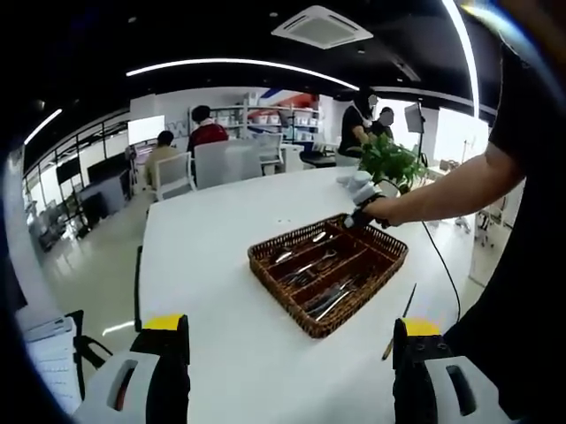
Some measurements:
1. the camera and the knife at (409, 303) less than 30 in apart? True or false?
True.
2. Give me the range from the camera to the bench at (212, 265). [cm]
Roughly 43.1 cm.
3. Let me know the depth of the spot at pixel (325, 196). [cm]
Roughly 86.1 cm.
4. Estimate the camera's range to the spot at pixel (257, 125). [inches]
Roughly 164.1 in.
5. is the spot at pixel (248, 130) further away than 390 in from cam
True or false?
False.
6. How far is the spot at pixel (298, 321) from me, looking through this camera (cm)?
Roughly 30.0 cm.
